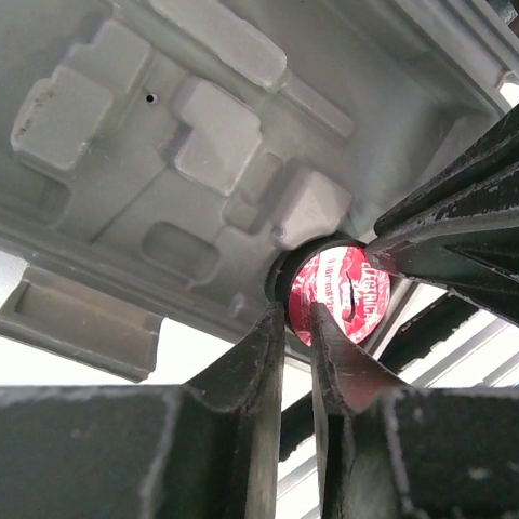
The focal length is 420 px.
how much left or right till im lined up with the red label
(Unit: inches) Answer: Right: 0.6 inches
Distance from the jaw tips to the red label along the approach axis in inches? Answer: 0.4 inches
